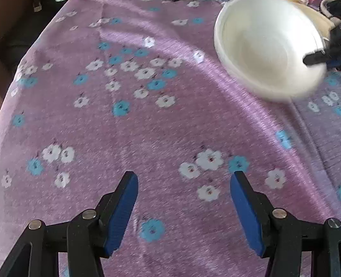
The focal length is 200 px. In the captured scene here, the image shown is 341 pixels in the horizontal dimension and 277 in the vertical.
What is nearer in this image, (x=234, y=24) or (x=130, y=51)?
(x=234, y=24)

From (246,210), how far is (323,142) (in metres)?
0.193

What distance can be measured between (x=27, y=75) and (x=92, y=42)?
0.135m

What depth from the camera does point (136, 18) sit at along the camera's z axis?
12.91 inches

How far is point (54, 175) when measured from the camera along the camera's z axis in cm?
19.4

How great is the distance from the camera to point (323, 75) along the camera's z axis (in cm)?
17.9

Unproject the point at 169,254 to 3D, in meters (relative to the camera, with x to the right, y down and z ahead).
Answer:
(-0.002, 0.105, 0.156)

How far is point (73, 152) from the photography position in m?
0.206

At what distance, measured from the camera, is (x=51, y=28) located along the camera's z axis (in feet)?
1.121

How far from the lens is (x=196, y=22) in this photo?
0.310 metres

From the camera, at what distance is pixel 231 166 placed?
0.193m

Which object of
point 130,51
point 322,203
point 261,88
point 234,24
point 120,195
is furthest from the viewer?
point 130,51

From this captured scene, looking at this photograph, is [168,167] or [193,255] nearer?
[193,255]

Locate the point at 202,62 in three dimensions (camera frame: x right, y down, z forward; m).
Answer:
(0.042, -0.101, 0.247)

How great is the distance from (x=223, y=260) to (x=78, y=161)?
17.9cm

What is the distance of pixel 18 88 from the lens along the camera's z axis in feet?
0.836

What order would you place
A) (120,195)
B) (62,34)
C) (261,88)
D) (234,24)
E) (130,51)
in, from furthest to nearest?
(62,34) > (130,51) > (234,24) > (261,88) > (120,195)

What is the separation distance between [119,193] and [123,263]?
0.104 meters

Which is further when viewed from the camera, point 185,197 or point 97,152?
point 97,152

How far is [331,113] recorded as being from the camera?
214 millimetres

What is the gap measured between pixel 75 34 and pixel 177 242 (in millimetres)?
389

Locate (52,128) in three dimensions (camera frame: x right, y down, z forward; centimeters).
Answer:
(-15.1, -0.9, 22.1)

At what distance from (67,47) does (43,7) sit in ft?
4.551
